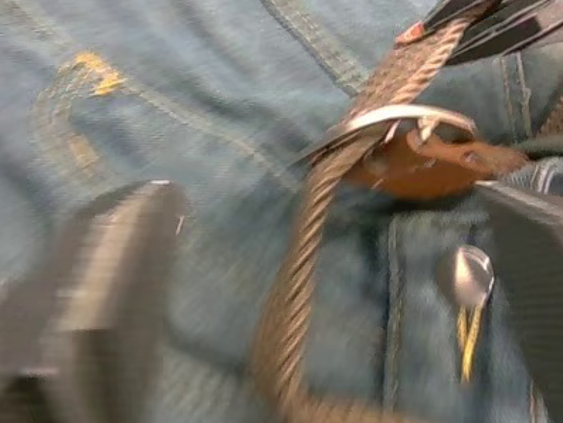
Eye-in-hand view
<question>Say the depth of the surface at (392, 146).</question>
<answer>6.8 in.</answer>
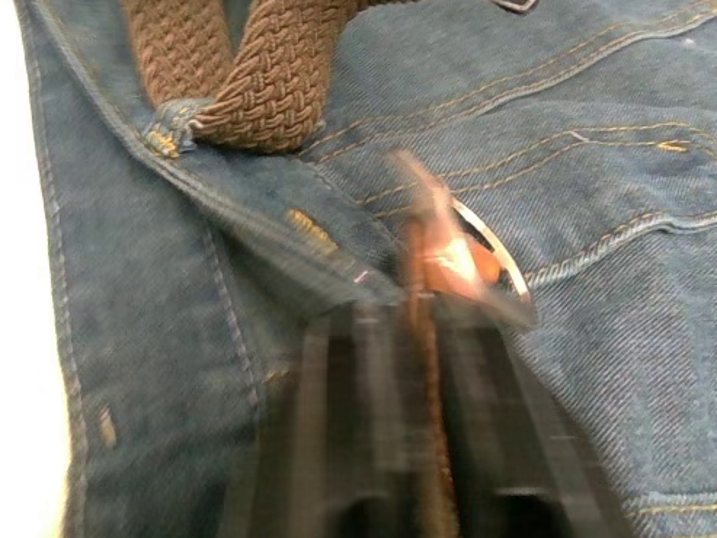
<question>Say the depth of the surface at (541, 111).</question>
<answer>7.2 in.</answer>
